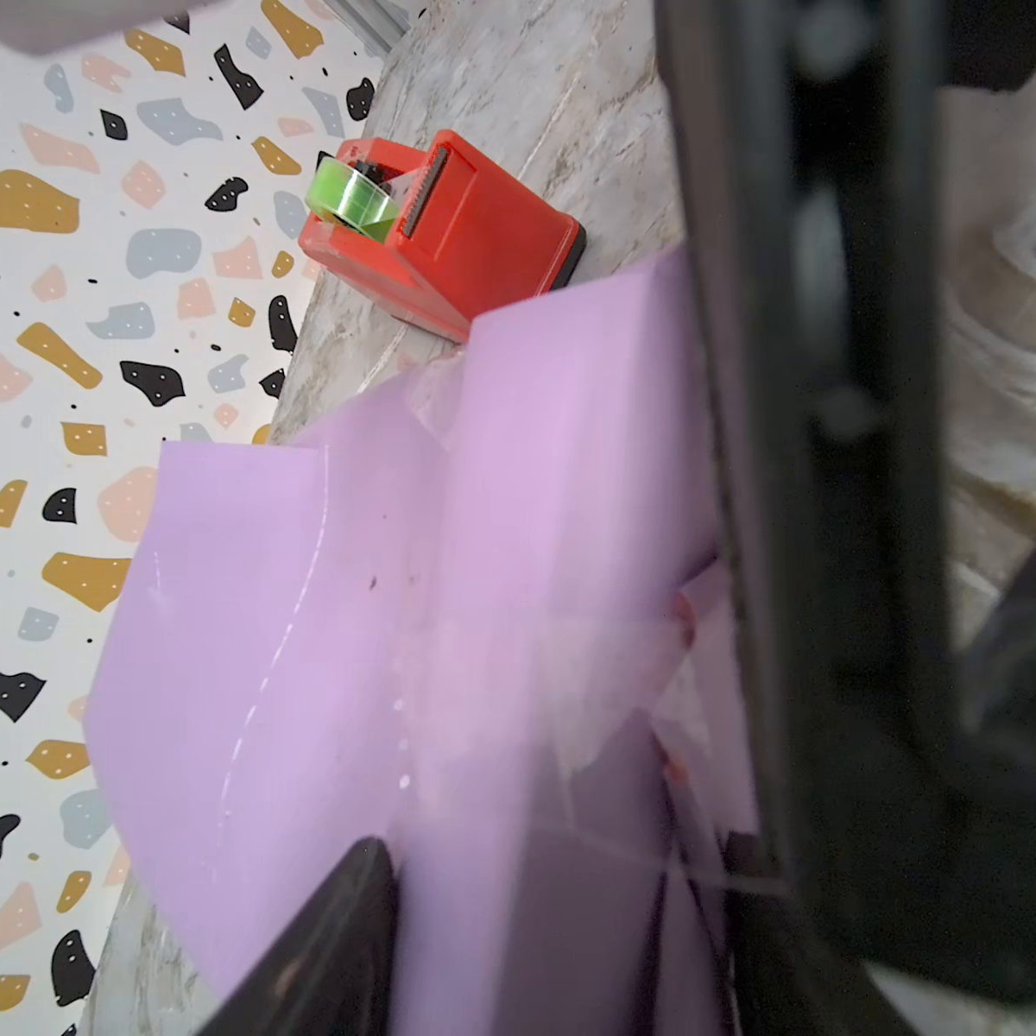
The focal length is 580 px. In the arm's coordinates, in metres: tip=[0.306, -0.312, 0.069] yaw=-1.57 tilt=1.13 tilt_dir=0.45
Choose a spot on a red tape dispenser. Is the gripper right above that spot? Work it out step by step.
Red tape dispenser: pixel (446, 225)
Going straight down, the gripper lands at: (559, 883)
Gap right in the picture: about -0.050 m
Gap up in the picture: about 0.199 m
Picture right, in the arm's axes = (cos(yaw), sin(yaw)) = (cos(-1.57), sin(-1.57)) = (0.001, -1.000)
Picture up, in the arm's axes = (-sin(yaw), cos(yaw)) = (1.000, 0.001)
Move = gap right * picture right + gap up * picture up = -0.050 * (0.001, -1.000) + 0.199 * (1.000, 0.001) = (0.199, 0.050) m
Goal = tip + move = (0.306, -0.312) + (0.199, 0.050) = (0.505, -0.262) m
Length of the move = sqrt(0.199^2 + 0.050^2) = 0.205 m
Lined up (within 0.02 m)? 0.205 >= 0.02, so no
